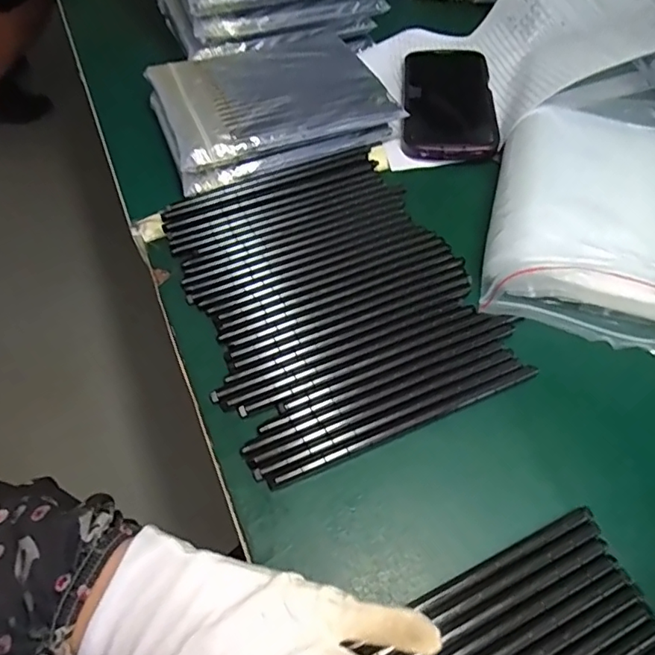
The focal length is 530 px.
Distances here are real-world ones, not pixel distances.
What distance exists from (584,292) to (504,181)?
10.9 centimetres

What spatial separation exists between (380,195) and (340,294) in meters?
0.108

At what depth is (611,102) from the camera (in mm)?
502

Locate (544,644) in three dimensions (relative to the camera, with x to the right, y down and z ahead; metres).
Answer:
(0.100, 0.145, 0.245)

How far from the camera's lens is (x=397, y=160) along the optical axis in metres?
0.463

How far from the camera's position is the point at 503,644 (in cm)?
24.5

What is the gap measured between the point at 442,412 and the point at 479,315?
3.09 inches

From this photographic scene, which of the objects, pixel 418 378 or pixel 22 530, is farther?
pixel 418 378

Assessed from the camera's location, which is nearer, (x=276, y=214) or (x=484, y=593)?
(x=484, y=593)

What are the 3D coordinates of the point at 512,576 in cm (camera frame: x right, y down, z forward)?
(9.1, 12.2, 26.1)

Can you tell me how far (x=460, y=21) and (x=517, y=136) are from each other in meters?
0.339

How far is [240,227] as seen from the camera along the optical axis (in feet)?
1.339

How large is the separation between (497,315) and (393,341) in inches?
2.90

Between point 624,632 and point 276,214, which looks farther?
point 276,214

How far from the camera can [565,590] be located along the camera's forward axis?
258 mm

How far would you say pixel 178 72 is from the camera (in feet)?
1.538

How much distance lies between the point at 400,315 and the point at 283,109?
205 millimetres

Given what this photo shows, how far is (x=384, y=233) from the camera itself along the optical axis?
40.4 centimetres

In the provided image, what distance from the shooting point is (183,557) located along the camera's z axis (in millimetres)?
244

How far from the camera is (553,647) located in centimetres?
24.4

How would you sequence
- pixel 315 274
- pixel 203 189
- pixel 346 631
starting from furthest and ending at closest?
1. pixel 203 189
2. pixel 315 274
3. pixel 346 631

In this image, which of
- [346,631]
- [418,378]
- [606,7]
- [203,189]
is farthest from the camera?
[606,7]

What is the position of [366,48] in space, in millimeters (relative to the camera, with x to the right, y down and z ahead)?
(41, -289, 553)
